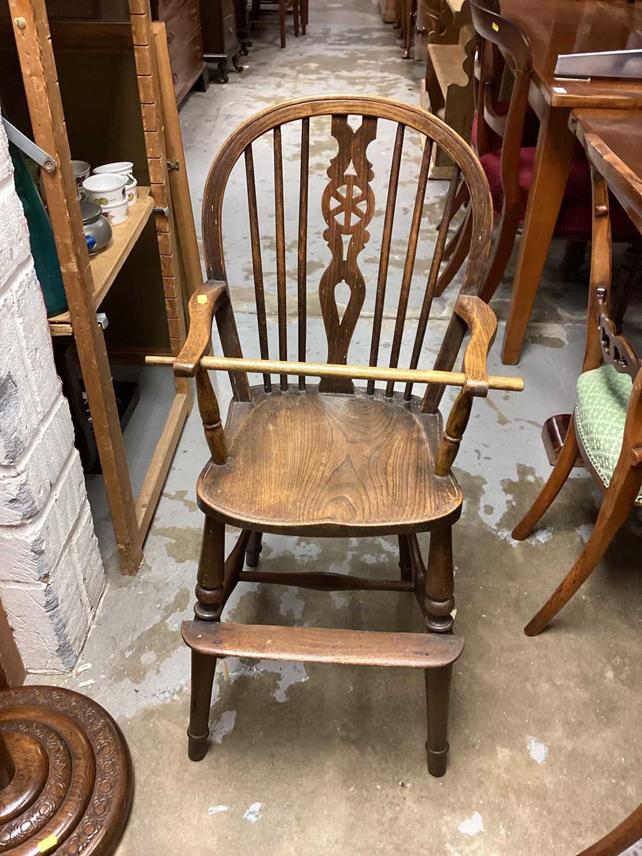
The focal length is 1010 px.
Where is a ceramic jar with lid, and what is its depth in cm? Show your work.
Location: (95, 227)
Edges: (89, 202), (101, 249)
Apparent span = √((101 - 89)² + (249 - 202)²) = 49 px
Physical span ≈ 7.7 cm
Depth = focal length × physical span / apparent span = 1010 × 7.7 / 49 = 158.7 cm
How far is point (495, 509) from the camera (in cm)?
189.6
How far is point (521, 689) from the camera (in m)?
1.582
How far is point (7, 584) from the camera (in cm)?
145.6
